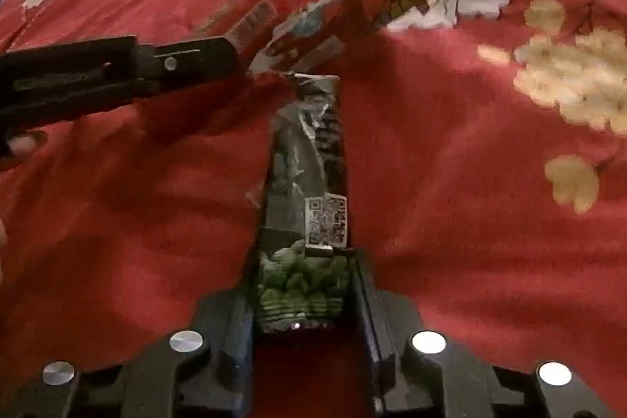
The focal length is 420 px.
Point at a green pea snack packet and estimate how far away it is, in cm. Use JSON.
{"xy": [303, 278], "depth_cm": 10.2}
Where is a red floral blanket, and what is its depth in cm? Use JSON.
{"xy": [570, 172], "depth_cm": 11.4}
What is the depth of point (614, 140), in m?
0.116
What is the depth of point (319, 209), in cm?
11.2
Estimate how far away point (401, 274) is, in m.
0.112
